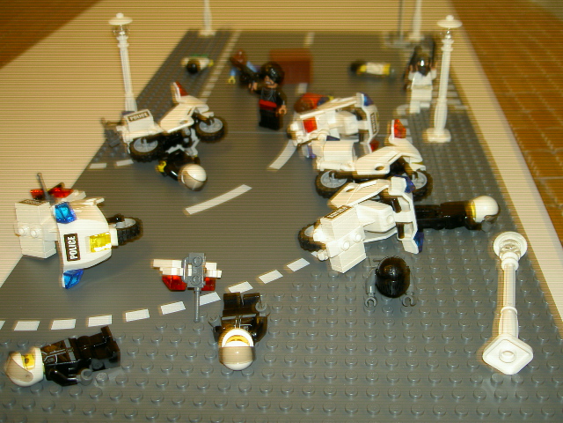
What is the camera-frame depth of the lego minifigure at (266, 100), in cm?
43.3
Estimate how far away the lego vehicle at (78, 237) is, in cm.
30.1
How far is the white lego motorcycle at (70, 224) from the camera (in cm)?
30.1
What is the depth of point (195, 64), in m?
0.547
